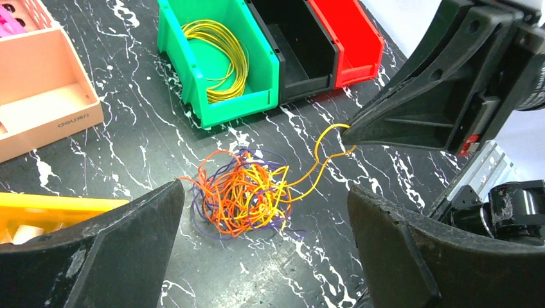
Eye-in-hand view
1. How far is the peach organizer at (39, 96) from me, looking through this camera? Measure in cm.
31.6 cm.
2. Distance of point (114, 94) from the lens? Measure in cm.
35.4 cm.
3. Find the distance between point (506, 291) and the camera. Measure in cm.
5.4 cm.
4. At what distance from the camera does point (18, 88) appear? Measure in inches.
11.5 in.
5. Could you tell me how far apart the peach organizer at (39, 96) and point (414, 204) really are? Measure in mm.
569 mm.
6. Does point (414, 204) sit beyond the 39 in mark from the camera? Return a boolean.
False
